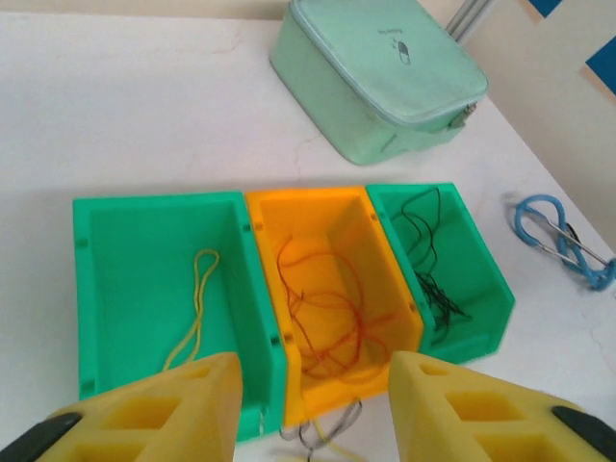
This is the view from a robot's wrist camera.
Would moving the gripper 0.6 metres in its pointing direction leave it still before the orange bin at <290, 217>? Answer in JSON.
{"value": false}

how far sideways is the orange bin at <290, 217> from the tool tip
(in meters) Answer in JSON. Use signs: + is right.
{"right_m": -0.02}

